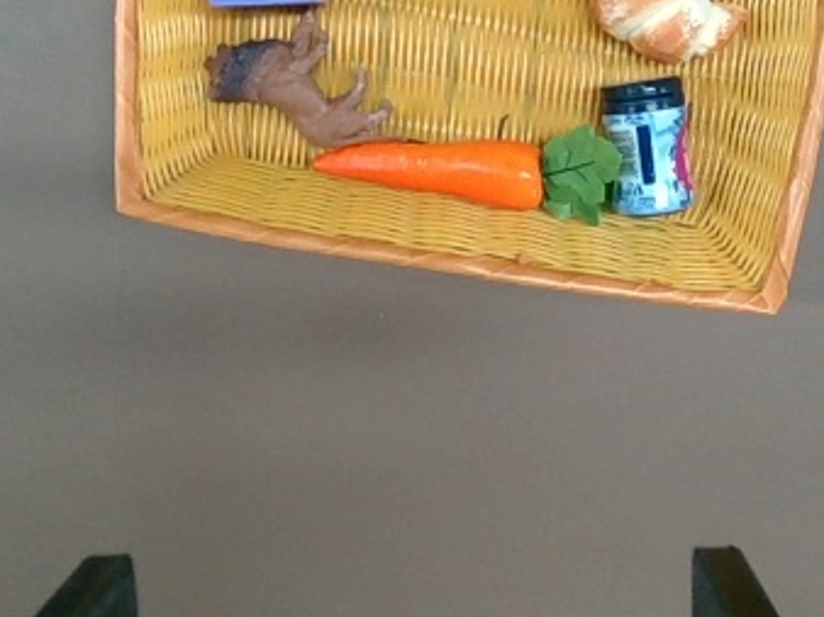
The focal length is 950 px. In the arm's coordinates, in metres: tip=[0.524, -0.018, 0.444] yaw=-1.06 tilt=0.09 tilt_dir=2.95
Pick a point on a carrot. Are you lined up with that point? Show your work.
Carrot: pixel (493, 174)
Going straight down, the gripper lands at: (495, 196)
Offset right in the image ~ -0.001 m
Offset up in the image ~ 0.014 m
Image right, in the arm's axes = (cos(yaw), sin(yaw)) = (cos(-1.06), sin(-1.06)) = (0.489, -0.872)
Image up, in the arm's axes = (-sin(yaw), cos(yaw)) = (0.872, 0.489)
Move = offset right * image right + offset up * image up = -0.001 * (0.489, -0.872) + 0.014 * (0.872, 0.489) = (0.012, 0.008) m
Target = tip + move = (0.524, -0.018) + (0.012, 0.008) = (0.536, -0.010) m
Length of the move = sqrt(0.012**2 + 0.008**2) = 0.014 m
Lined up (within 0.02 m)? 0.014 < 0.02, so yes
